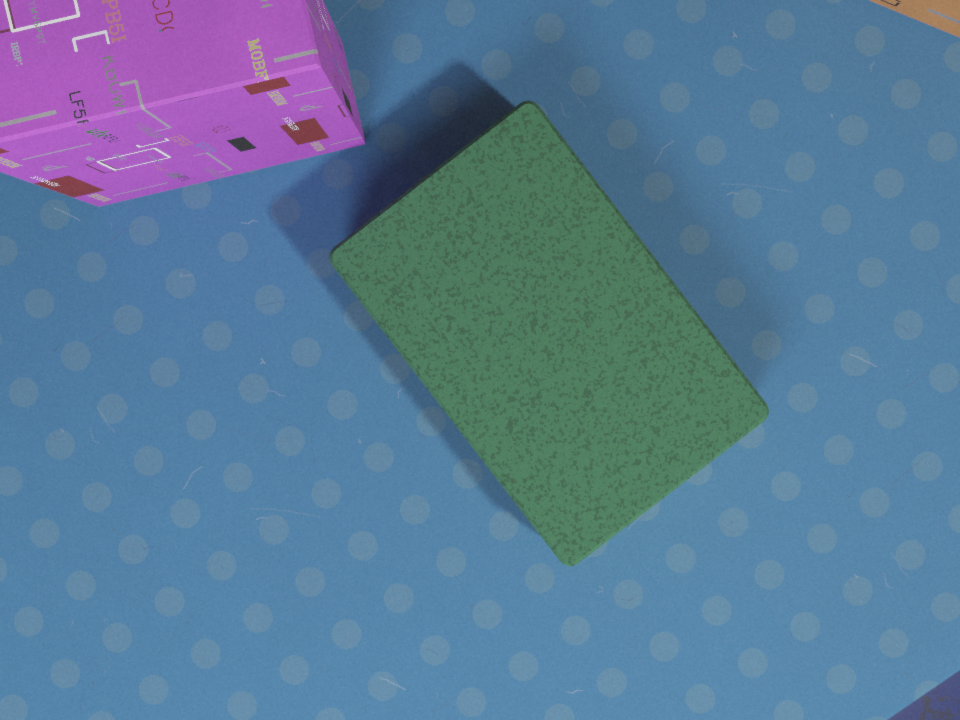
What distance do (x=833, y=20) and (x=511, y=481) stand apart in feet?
0.521

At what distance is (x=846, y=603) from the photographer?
32.2 centimetres

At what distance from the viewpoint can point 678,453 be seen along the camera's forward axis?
0.972ft

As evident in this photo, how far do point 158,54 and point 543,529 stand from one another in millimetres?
150

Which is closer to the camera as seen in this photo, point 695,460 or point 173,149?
point 173,149

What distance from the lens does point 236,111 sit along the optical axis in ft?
0.819

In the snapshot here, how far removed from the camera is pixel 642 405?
0.971ft

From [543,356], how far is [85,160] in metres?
0.122

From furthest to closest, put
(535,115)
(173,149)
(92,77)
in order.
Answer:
(535,115), (173,149), (92,77)

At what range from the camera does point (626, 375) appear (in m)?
0.296

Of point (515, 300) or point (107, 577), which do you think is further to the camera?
point (107, 577)

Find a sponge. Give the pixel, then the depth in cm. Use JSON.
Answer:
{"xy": [549, 333], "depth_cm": 29.6}

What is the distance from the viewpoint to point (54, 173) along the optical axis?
268 mm

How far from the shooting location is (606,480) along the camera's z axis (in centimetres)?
29.6

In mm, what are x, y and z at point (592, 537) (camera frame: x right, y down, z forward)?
(29, 47, 297)

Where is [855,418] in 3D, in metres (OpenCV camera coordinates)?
(0.107, 0.017, 0.322)

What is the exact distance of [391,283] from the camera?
295mm

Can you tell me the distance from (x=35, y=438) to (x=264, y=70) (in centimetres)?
14.8
